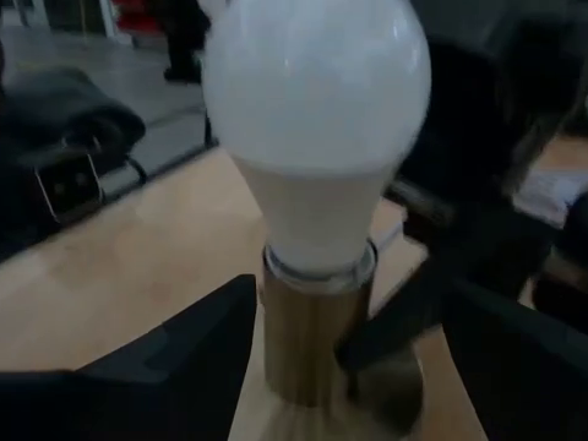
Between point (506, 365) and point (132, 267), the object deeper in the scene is point (132, 267).
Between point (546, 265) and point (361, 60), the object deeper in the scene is point (546, 265).
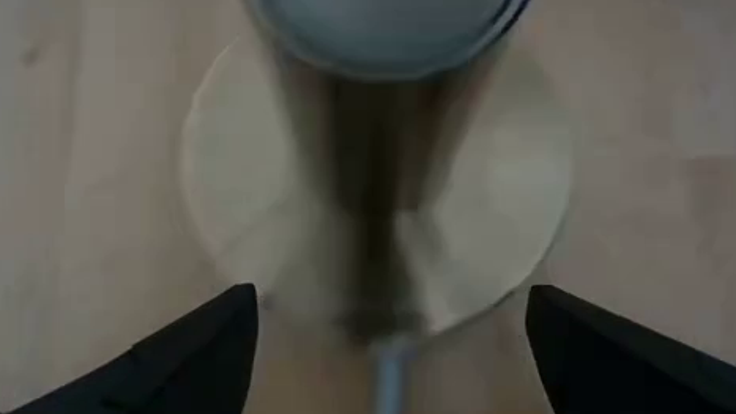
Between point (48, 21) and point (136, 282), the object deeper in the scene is point (48, 21).
